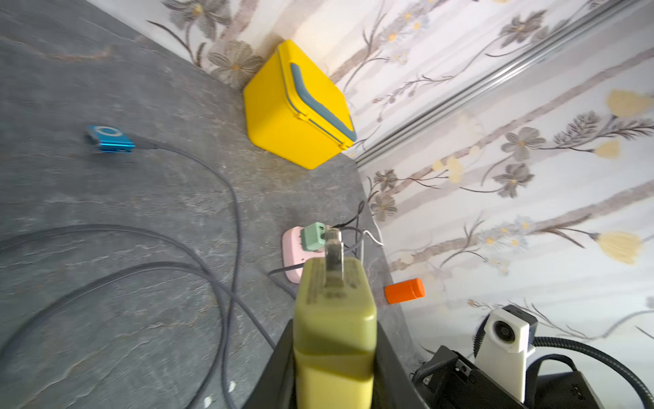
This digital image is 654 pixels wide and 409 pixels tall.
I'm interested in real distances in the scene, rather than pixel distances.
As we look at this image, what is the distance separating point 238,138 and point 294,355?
1.501 ft

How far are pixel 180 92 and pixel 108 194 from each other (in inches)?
8.32

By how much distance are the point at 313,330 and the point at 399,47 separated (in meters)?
0.685

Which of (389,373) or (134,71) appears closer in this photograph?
(389,373)

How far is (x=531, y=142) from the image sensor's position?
70.0cm

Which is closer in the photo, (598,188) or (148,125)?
(148,125)

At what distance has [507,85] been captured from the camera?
75.1 cm

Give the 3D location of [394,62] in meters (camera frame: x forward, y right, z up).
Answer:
(0.624, 0.169, 0.358)

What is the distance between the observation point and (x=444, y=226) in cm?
81.9

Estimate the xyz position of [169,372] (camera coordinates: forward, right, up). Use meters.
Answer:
(0.242, -0.174, -0.170)

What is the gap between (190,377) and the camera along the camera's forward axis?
25.5 centimetres

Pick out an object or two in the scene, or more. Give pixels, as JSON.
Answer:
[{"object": "cable", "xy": [232, 192]}]

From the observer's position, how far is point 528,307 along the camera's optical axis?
0.669 meters

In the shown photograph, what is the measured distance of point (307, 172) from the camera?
2.066 ft

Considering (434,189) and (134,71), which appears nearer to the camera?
(134,71)

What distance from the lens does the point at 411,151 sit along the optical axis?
2.990 ft

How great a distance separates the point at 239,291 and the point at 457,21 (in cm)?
74.3

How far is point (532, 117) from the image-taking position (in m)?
0.705
